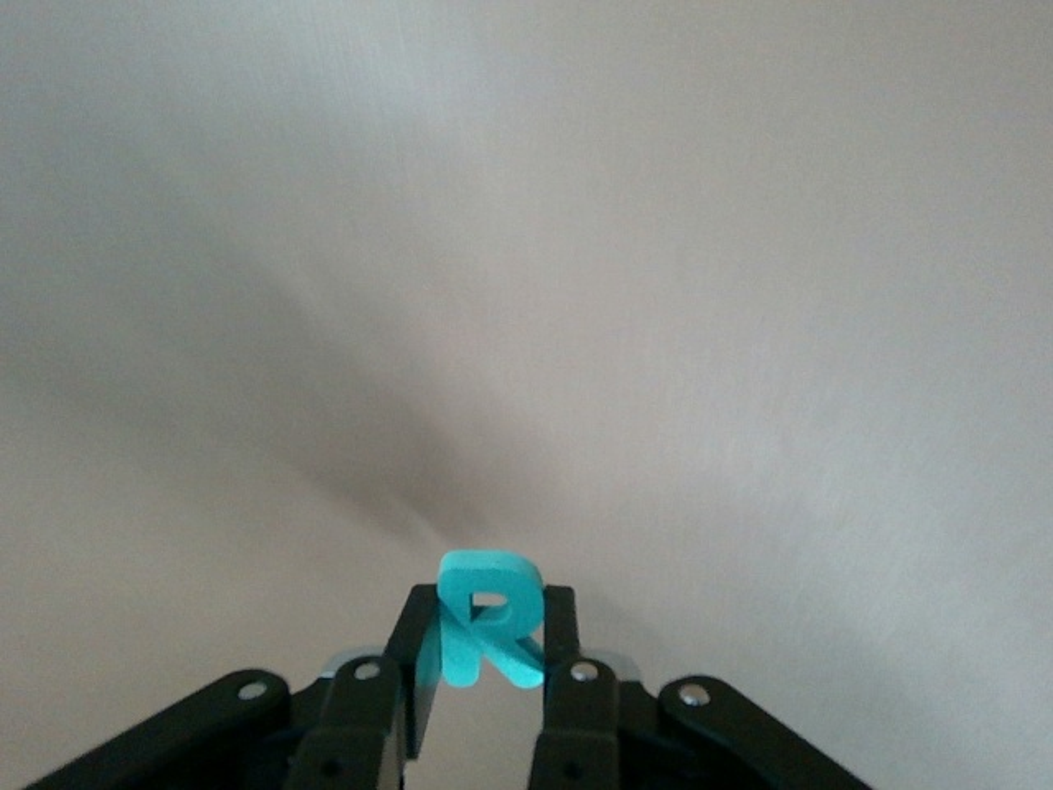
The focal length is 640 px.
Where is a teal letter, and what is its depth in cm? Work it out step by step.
Pixel: (496, 632)
Opposite edges: (441, 618), (542, 618)
Size in the image = 542 - 441 = 101 px
Actual size ≈ 2.3 cm
Distance = focal length · actual size / size in the image = 640 · 2.3 / 101 = 14.6 cm
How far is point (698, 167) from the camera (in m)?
0.199
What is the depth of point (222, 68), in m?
0.197
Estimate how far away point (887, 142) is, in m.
0.197
